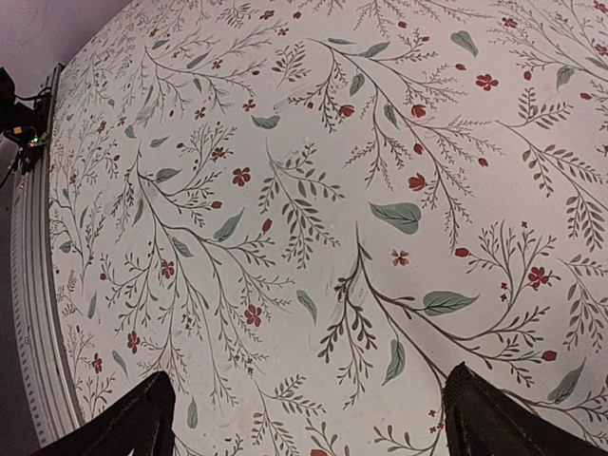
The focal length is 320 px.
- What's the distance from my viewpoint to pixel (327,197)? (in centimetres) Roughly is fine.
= 22
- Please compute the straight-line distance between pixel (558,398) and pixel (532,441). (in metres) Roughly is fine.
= 0.14
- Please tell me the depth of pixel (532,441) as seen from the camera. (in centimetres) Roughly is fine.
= 5
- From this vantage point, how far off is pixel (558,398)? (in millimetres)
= 130
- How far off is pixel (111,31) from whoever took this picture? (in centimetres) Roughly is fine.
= 46
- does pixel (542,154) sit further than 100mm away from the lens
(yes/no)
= Yes.
